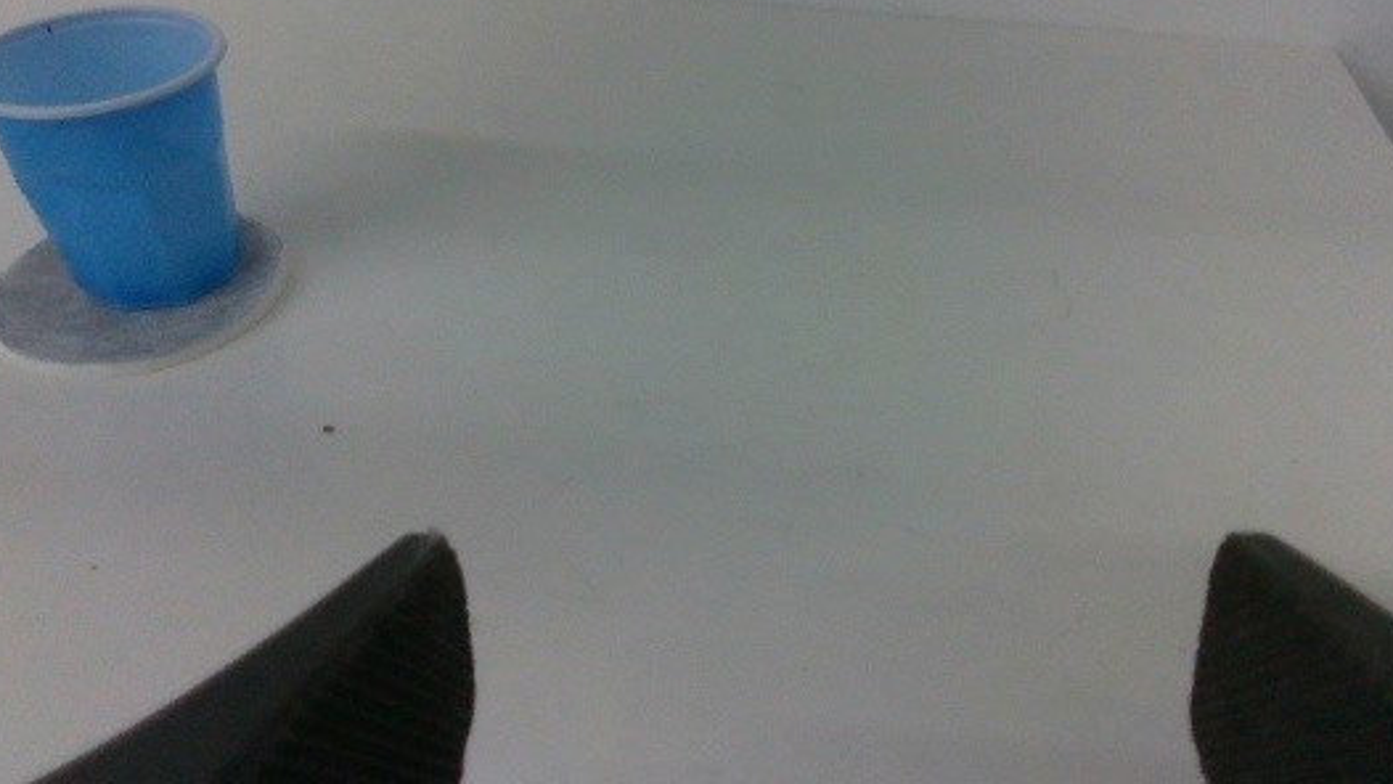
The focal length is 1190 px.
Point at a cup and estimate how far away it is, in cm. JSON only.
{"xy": [112, 154], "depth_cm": 33.9}
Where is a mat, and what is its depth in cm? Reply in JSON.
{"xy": [128, 335], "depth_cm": 36.9}
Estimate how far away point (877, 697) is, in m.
0.277
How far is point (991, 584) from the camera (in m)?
0.307
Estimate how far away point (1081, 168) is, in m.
0.492
